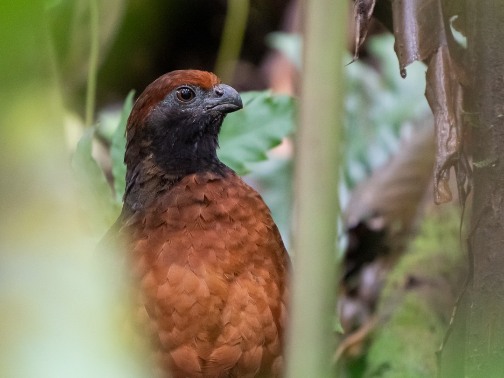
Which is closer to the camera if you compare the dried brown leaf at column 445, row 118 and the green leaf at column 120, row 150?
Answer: The dried brown leaf.
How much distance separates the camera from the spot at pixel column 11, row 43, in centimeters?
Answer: 28.3 cm.
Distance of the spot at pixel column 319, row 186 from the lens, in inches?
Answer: 12.7 in.
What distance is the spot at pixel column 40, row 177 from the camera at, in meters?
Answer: 0.289 m.
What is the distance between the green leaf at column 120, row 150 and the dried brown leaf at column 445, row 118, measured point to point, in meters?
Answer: 0.225 m.
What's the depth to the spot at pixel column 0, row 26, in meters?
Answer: 0.282 m.
